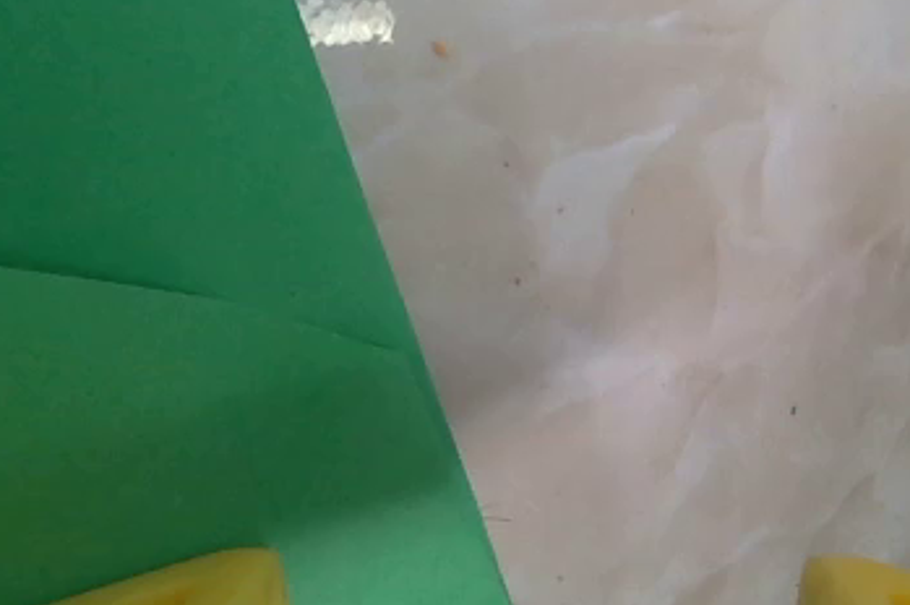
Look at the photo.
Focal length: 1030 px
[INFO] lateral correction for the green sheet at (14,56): left
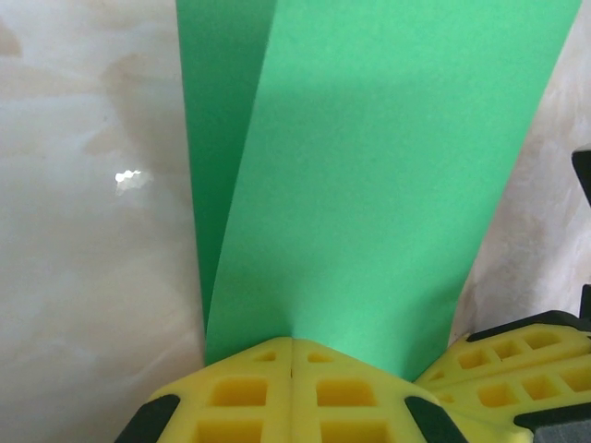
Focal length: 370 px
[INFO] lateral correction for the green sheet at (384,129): right
